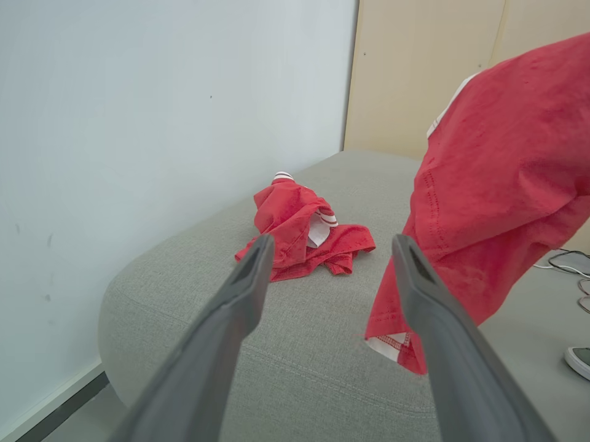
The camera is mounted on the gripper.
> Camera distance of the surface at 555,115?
15.4 centimetres
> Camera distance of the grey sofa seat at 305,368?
33.9 centimetres
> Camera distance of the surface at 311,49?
106.3 centimetres
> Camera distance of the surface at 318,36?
108.0 centimetres
